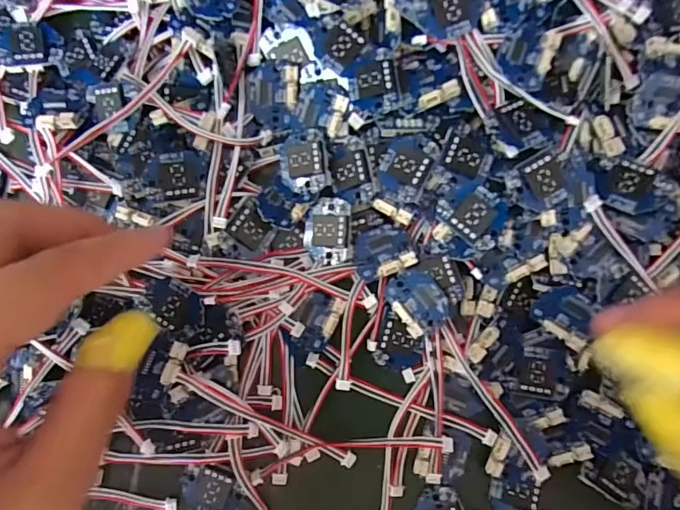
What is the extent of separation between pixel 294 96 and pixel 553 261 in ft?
0.442

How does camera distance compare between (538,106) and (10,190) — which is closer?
(538,106)

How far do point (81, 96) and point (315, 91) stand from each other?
111 mm

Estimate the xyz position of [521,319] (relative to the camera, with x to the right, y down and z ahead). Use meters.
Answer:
(0.081, 0.029, 0.214)

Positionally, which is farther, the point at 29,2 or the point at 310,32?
the point at 29,2

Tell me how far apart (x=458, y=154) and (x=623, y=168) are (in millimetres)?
70

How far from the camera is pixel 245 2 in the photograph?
0.225 metres

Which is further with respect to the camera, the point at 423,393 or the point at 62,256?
the point at 423,393

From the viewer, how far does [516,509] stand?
8.26 inches

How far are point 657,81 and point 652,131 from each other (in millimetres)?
20

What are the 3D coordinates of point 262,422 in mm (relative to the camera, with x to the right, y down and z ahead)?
(-34, 74, 212)

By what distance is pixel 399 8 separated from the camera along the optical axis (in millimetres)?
207

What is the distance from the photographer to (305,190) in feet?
0.711

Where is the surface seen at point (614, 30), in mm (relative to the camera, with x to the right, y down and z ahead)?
(118, -96, 206)

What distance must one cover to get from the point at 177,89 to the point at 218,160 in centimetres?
3.8

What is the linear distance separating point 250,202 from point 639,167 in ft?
0.547

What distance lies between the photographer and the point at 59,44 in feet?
0.772

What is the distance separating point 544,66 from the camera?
0.201 metres

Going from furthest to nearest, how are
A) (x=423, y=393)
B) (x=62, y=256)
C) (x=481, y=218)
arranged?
(x=423, y=393) → (x=481, y=218) → (x=62, y=256)

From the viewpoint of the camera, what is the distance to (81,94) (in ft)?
0.744

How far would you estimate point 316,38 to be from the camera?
0.213m

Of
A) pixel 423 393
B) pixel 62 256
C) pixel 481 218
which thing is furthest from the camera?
pixel 423 393

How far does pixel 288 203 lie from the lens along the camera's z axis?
0.715ft
